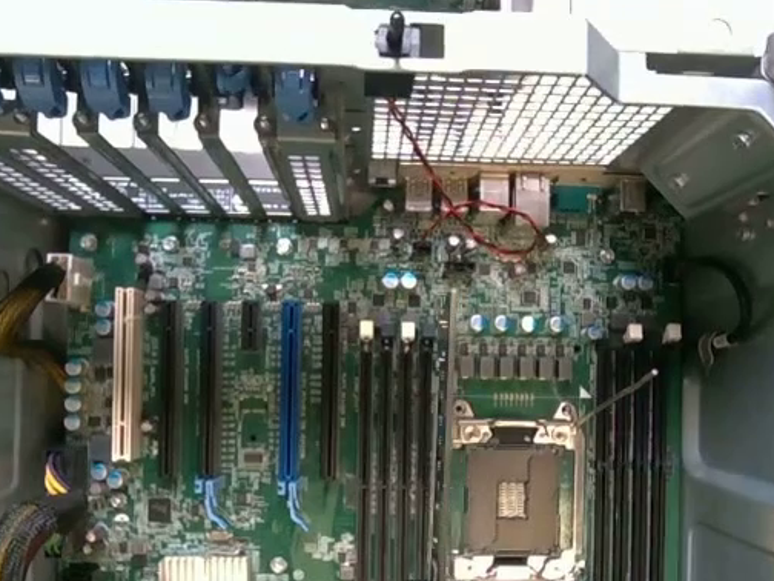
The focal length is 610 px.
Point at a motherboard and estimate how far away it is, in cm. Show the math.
Position in the image: (321, 417)
Opposite edges: (92, 473), (678, 413)
Size in the image = sqrt((678 - 92)^2 + (473 - 413)^2) = 589 px
Real size: about 30.6 cm
Depth = focal length * real size / size in the image = 610 * 30.6 / 589 = 31.7 cm
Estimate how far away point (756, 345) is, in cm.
26.7
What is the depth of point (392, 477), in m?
0.315
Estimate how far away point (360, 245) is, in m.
0.317
